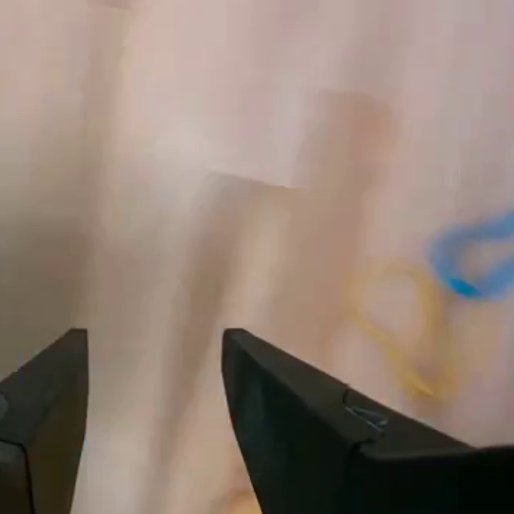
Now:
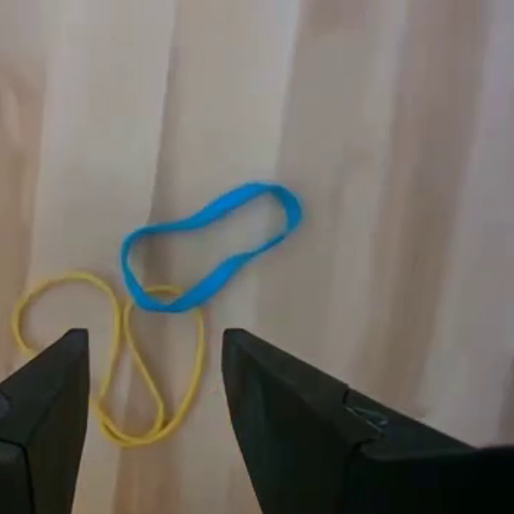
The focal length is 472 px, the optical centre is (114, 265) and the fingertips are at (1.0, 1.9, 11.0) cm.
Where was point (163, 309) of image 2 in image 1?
[476, 299]
